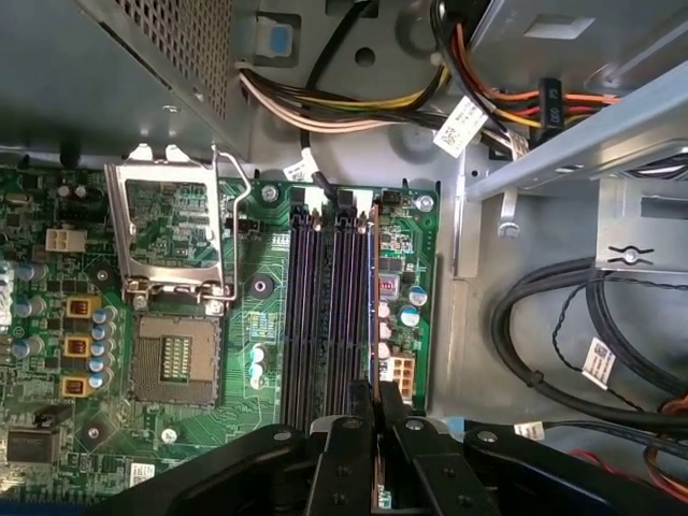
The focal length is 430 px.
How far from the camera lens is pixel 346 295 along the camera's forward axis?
193 mm

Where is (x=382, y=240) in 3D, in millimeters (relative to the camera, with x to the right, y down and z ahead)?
(17, -10, 198)

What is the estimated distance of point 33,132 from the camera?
17.4cm

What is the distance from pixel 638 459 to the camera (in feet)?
0.678

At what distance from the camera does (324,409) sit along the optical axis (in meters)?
0.195

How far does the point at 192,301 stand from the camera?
19.7cm

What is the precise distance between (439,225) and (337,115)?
71 millimetres

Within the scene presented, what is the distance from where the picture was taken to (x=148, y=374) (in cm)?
19.7

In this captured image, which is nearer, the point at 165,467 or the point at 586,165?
the point at 586,165

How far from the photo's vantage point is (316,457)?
108mm

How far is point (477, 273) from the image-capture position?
0.213m

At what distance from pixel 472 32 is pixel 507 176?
57 mm

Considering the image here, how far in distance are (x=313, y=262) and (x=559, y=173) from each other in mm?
105

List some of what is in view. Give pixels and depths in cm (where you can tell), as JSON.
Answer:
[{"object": "ram", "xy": [373, 301]}, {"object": "metal drive bracket", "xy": [602, 149]}, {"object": "open CPU socket", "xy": [176, 361], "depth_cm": 19.9}]

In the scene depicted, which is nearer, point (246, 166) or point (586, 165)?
point (586, 165)

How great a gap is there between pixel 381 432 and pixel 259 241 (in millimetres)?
106

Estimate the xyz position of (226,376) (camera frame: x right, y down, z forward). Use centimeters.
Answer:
(-5.6, 5.4, 20.0)
